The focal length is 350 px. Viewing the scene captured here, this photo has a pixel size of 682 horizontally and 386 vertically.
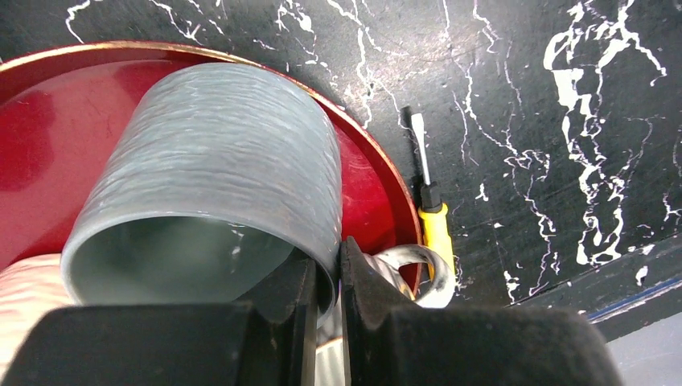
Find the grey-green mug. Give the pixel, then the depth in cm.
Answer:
(218, 153), 10.9 cm

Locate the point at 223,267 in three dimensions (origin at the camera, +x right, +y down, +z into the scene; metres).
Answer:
(-0.052, 0.033, 0.163)

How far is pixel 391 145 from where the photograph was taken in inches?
8.58

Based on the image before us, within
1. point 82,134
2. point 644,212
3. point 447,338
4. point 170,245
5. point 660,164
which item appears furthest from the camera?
point 644,212

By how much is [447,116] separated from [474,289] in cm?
16.0

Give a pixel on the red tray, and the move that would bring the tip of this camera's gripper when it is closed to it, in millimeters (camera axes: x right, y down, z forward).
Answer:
(39,121), offset (-150, -57, 28)

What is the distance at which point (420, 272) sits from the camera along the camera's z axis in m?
0.238

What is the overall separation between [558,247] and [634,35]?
160 mm

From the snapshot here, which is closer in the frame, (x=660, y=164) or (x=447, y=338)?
(x=447, y=338)

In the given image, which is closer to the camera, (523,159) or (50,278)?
(50,278)

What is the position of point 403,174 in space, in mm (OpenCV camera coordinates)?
(45, -15, 229)

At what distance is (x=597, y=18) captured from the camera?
19.8 centimetres

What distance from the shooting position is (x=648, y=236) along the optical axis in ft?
0.974

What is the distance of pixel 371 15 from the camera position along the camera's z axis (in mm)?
180

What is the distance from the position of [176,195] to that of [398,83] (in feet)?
0.478

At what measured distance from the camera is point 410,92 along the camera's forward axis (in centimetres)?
20.3

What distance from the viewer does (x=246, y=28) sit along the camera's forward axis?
17.4 centimetres

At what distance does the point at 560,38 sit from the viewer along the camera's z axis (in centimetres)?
20.0

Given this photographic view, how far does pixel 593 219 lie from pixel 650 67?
117 mm
